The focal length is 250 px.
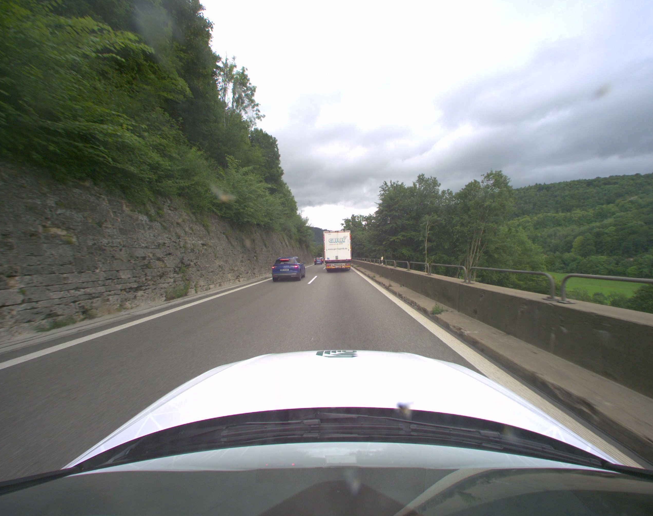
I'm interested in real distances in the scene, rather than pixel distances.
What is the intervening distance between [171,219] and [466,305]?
11.8 meters

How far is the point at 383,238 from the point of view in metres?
54.7

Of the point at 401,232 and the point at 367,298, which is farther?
the point at 401,232

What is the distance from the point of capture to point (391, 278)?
44.0 ft

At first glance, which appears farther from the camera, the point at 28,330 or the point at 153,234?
the point at 153,234

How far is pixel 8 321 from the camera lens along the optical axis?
5048 millimetres

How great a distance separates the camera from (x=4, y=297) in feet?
16.5

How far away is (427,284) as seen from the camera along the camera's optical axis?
8079mm

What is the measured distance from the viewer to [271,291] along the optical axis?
1159 cm

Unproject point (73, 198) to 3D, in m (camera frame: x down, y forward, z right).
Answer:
(-1.62, 7.09, -6.99)

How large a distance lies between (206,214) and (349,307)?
10980 mm

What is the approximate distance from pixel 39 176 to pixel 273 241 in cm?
2295

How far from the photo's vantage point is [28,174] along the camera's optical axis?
6166 millimetres

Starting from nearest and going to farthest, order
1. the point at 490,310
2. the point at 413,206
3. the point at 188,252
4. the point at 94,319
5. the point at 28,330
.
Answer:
the point at 490,310, the point at 28,330, the point at 94,319, the point at 188,252, the point at 413,206

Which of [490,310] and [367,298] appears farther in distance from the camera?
[367,298]

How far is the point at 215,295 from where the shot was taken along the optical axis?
10.7 metres

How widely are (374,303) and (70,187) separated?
9.33m

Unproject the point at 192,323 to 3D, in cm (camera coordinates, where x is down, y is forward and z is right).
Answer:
(153, 603, -319)

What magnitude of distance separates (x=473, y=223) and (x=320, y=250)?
117 ft

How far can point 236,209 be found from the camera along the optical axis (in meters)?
18.0

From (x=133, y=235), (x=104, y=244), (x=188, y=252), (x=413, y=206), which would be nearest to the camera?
(x=104, y=244)

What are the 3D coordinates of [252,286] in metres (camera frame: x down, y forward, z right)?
(1.55, 13.92, -4.09)

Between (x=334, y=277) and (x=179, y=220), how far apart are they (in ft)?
33.4
